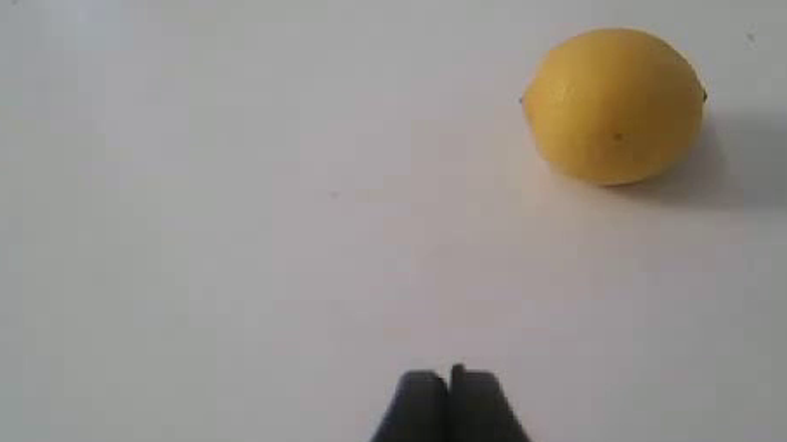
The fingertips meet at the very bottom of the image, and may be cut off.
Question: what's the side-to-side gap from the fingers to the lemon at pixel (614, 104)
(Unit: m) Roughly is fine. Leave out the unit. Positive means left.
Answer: -0.06

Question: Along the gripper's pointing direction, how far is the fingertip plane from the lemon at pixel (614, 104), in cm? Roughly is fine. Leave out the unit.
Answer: 17

